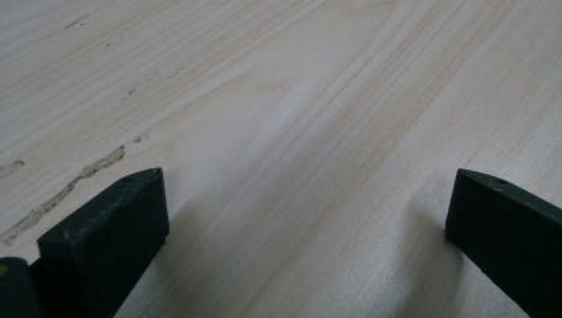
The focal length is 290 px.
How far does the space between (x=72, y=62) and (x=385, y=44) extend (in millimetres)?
148

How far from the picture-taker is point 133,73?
130 mm

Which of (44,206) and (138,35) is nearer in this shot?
(44,206)

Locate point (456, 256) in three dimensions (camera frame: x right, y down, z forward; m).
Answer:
(0.059, 0.032, 0.094)

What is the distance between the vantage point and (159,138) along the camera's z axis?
0.114 m

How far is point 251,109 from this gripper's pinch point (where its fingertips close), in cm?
3.6

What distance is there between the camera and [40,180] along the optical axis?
10.6 centimetres

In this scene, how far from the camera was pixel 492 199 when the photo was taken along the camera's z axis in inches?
2.70

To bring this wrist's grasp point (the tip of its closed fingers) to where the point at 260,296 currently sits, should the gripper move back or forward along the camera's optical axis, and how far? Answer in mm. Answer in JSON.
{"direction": "back", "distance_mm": 23}

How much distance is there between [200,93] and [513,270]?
11.9 centimetres

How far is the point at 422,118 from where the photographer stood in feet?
0.389

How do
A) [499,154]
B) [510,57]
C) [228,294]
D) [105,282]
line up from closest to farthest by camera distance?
[105,282] < [228,294] < [499,154] < [510,57]

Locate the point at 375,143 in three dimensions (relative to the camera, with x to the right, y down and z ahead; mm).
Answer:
(38, -6, 113)

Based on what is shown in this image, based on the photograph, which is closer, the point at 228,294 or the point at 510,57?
the point at 228,294

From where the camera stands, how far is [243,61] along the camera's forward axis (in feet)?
0.435

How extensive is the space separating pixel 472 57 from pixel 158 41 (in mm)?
150

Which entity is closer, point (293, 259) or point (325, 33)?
point (293, 259)

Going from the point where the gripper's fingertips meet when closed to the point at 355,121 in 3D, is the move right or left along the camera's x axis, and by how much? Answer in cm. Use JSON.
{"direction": "right", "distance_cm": 2.1}

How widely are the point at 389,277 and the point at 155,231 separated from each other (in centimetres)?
7.3

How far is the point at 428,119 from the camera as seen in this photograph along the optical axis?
4.66 inches

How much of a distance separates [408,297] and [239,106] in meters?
0.093

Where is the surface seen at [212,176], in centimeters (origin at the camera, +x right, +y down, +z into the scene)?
(-2.5, 0.7, 10.7)

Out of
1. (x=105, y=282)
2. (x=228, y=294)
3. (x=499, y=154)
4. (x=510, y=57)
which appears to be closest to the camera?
(x=105, y=282)

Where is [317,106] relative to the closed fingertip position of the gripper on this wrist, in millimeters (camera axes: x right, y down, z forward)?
(5, -29, 9)

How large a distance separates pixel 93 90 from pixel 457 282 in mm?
159

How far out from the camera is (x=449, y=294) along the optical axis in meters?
0.089

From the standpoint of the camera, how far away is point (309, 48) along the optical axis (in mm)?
137
